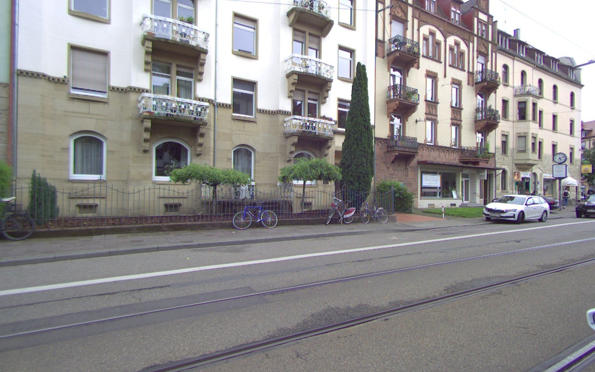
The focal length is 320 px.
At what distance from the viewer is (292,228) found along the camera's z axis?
424 inches

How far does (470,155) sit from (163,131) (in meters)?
25.5

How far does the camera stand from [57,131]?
1351 cm

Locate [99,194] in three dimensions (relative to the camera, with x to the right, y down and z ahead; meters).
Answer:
(-8.95, 0.37, 14.26)

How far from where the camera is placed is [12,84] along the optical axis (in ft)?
41.3

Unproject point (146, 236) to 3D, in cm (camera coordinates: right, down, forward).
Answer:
(-404, 129, 846)

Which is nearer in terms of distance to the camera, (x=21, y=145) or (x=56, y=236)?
(x=56, y=236)

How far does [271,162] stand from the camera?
18.7m

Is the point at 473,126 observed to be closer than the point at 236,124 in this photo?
No

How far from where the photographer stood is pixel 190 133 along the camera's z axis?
631 inches

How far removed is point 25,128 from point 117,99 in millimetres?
3666

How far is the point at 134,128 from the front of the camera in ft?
48.2

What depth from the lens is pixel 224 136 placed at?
56.9 ft

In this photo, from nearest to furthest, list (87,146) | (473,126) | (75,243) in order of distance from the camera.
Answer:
1. (75,243)
2. (87,146)
3. (473,126)

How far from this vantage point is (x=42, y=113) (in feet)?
43.0

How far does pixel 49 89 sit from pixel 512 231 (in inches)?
757

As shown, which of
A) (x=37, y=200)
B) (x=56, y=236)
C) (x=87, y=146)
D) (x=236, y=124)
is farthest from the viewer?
(x=236, y=124)

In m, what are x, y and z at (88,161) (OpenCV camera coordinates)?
(-9.66, -1.07, 14.59)

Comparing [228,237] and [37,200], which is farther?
[37,200]

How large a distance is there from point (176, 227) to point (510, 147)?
35.3 m

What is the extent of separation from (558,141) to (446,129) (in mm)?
22962

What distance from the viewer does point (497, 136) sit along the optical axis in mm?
32000

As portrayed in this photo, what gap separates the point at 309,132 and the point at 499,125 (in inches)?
959
